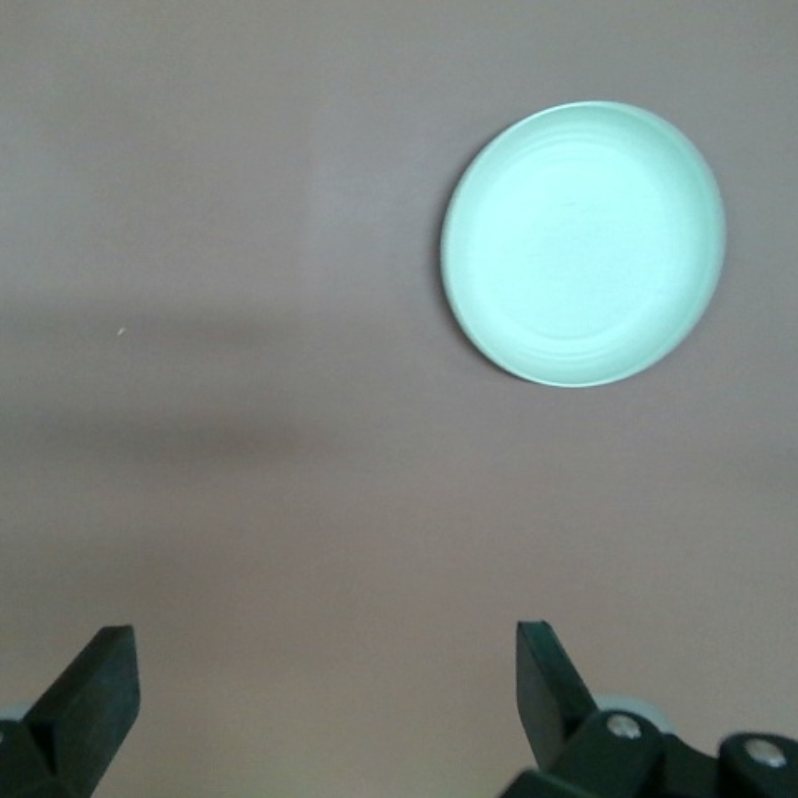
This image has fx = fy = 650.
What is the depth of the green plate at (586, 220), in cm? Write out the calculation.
True size ≈ 22.8 cm
Opposite edges: (583, 103), (583, 384)
Apparent size = 384 − 103 = 281 px
Distance from the camera = focal length × true size / apparent size = 650 × 22.8 / 281 = 52.7 cm
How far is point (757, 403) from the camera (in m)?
0.577
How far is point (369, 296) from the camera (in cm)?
54.9
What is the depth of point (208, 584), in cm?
60.3
